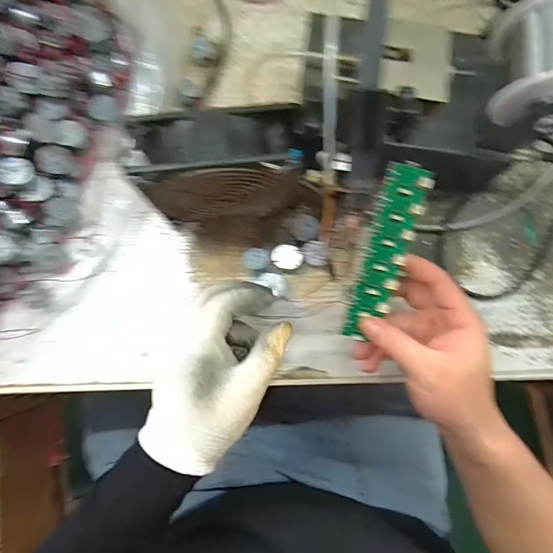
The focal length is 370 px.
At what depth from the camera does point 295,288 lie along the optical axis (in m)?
0.35

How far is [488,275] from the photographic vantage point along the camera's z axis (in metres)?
0.36

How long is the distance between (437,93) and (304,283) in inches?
7.23

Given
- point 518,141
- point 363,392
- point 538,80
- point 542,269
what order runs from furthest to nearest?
point 363,392, point 542,269, point 518,141, point 538,80

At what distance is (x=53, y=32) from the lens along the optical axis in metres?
0.34

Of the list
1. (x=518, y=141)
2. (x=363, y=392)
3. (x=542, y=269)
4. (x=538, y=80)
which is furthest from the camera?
(x=363, y=392)

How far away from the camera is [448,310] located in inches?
11.26

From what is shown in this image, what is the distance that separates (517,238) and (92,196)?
408 millimetres

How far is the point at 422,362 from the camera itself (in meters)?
0.27

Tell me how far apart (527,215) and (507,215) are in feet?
0.06

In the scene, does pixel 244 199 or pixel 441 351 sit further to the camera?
pixel 244 199

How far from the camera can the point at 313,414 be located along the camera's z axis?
0.46 metres

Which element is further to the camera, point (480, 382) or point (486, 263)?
point (486, 263)

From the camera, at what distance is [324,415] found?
17.91 inches

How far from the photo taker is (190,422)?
0.25 metres

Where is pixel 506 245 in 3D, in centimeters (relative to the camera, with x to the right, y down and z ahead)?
(22.4, -3.0, 36.5)

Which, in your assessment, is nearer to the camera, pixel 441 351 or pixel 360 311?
pixel 441 351

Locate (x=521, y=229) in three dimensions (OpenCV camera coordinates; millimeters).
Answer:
(238, -46, 365)

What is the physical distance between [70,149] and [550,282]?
0.46 metres

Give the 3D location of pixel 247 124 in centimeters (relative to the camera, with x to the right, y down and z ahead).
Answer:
(-2.0, -10.4, 25.7)

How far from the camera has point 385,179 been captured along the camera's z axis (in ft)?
0.91

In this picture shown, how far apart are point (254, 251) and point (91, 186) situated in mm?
164

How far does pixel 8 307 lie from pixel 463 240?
425 mm
